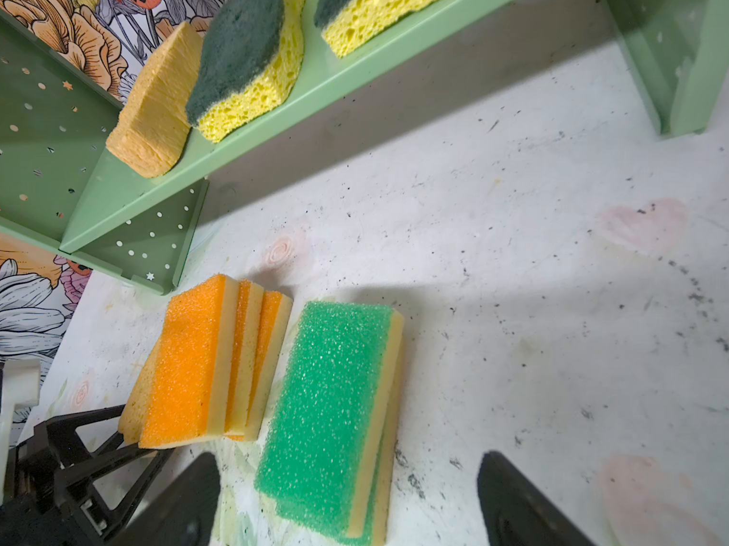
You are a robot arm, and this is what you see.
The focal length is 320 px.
[INFO] the spot at pixel (199, 299) depth from viewpoint: 0.257m.
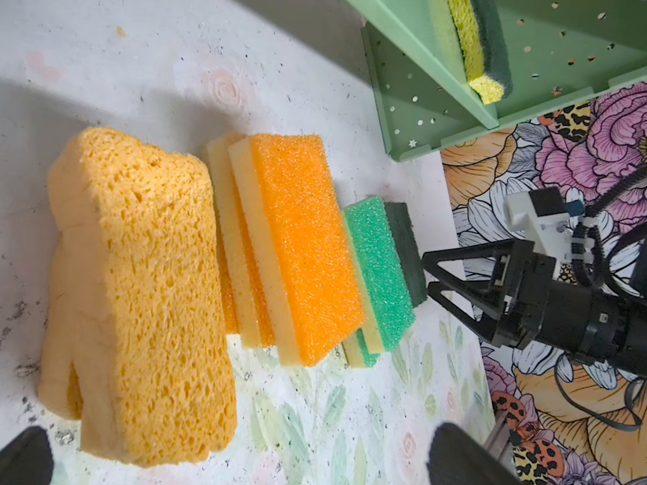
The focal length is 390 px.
[INFO] the spot at pixel (110, 18) depth from viewpoint: 0.203m.
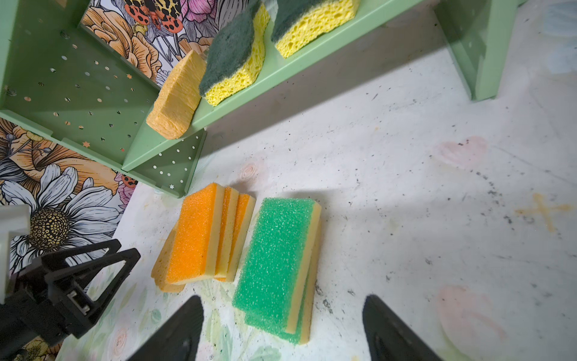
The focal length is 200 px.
[INFO] the spot at pixel (143, 178) depth from viewpoint: 0.383m.
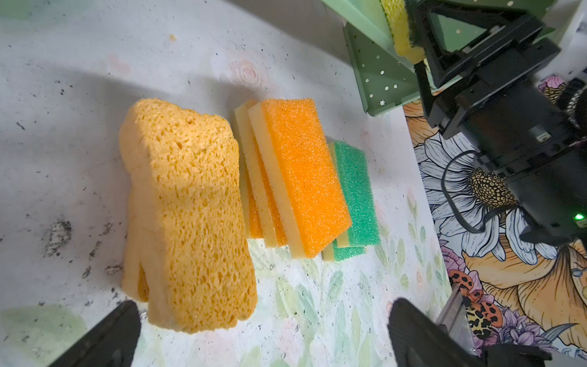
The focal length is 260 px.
[INFO] the spot at pixel (504, 22) depth from viewpoint: 0.205m.
